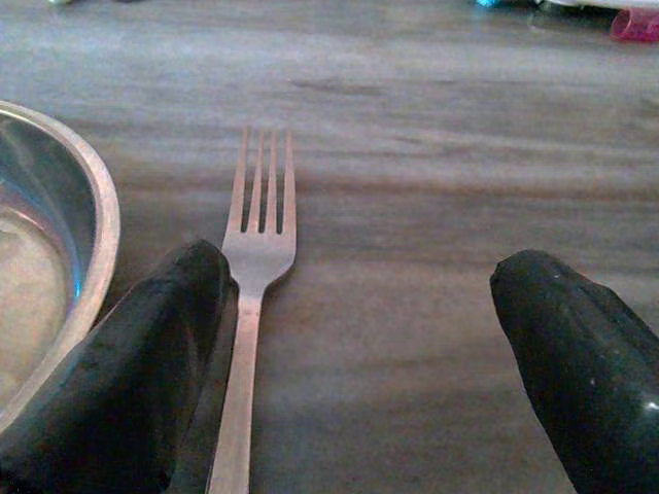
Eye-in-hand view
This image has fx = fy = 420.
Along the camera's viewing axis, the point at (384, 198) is 15 cm out.
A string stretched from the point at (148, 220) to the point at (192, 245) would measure 5 cm.
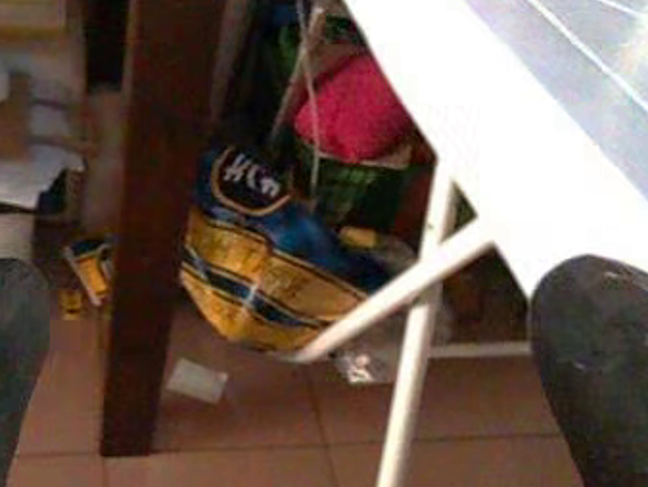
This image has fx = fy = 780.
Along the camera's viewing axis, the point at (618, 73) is 23 cm out.
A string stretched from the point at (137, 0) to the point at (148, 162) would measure 14 cm.
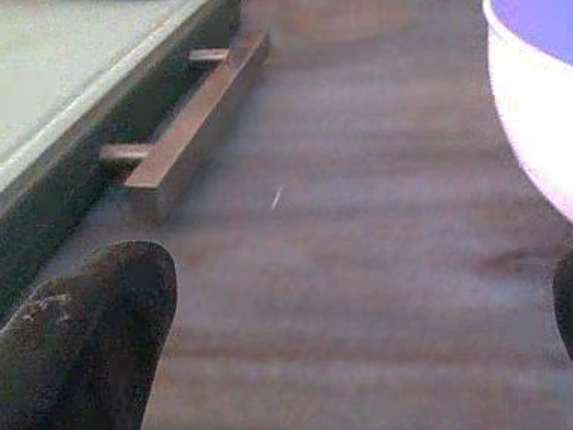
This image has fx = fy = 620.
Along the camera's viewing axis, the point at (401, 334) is 15 cm out.
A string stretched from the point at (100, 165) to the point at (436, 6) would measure 22 cm.
